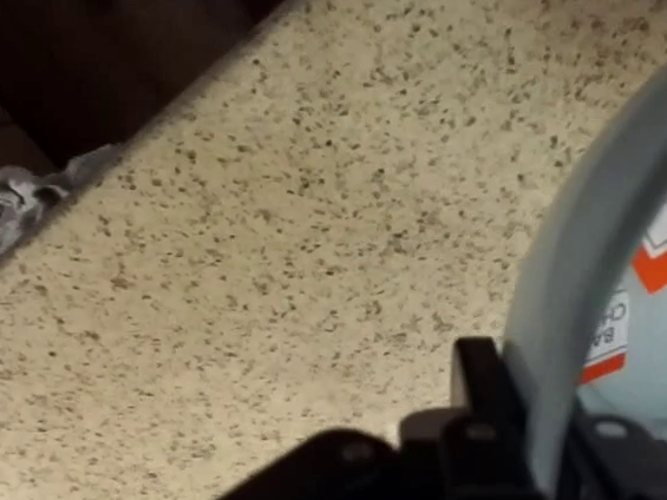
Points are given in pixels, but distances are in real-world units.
How far is it from point (586,454) over to point (250,72)? Tell me briefly. Straight-line distance, point (586,454) to point (250,72): 29.2 cm.
If I'm looking through this camera, how far away is point (586,454)? Answer in a sentence. Point (586,454) appears at a camera distance of 12.9 cm.
Depth estimate for point (200,171), please. Answer in a sentence. The distance between the lens and point (200,171) is 40.6 cm.
Depth reading at point (250,72)? Answer in a sentence. Point (250,72) is at a depth of 38.9 cm.
Identify whichever of point (368,65) and point (93,80) lies farther from the camera. Answer in a sentence. Checking point (368,65) against point (93,80), the farther from the camera turns out to be point (93,80).
